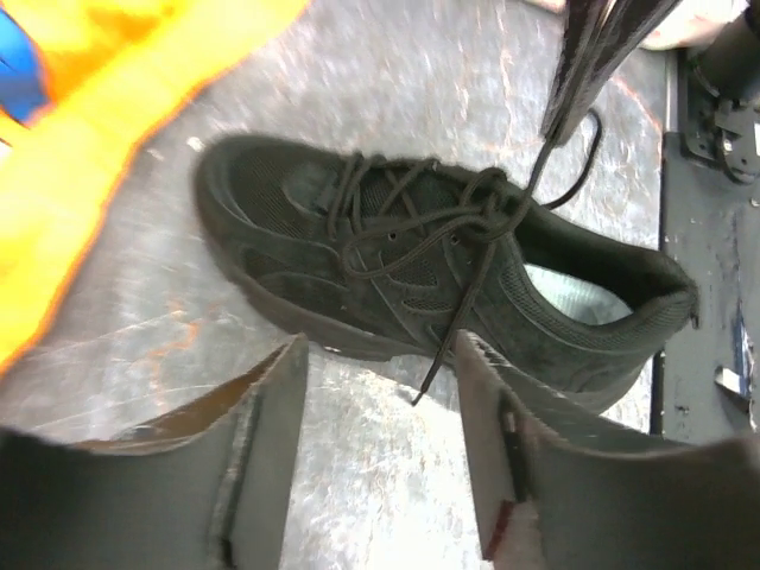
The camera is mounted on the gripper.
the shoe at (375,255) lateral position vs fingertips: left 0.004 m
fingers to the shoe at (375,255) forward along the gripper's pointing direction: 0.078 m
